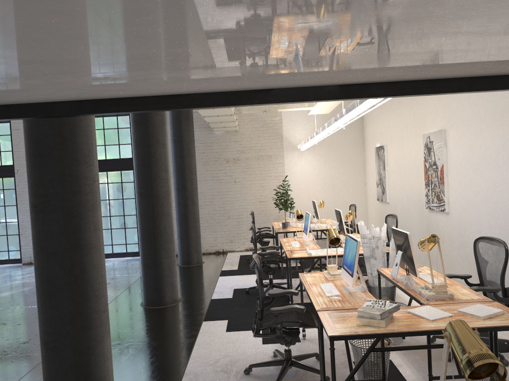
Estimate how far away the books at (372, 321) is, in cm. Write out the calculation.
Opposite edges: (356, 318), (392, 316)
Real span ≈ 25.7 cm
Apparent span = sqrt((392 - 356)^2 + (318 - 316)^2) = 36 px
Focal length ≈ 440 px
Depth = focal length * real span / apparent span = 440 * 25.7 / 36 = 314.1 cm
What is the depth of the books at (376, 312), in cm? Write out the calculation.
Opposite edges: (357, 314), (400, 308)
Real span ≈ 30.5 cm
Apparent span = sqrt((400 - 357)^2 + (314 - 308)^2) = 43 px
Depth = focal length * real span / apparent span = 440 * 30.5 / 43 = 312.1 cm
